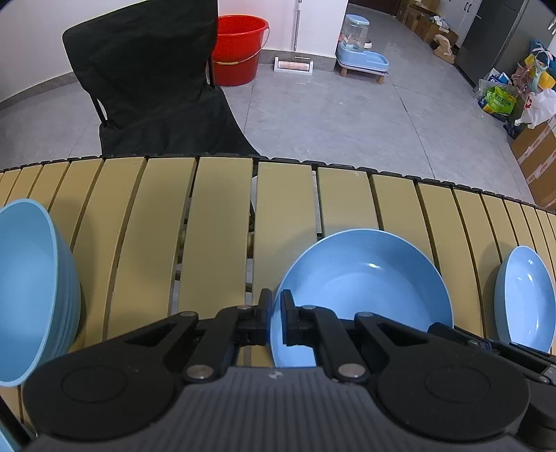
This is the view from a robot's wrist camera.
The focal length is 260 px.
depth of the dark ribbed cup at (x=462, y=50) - Not in view.
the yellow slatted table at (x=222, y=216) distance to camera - 9.0 in.
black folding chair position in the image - (x=153, y=87)
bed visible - No.
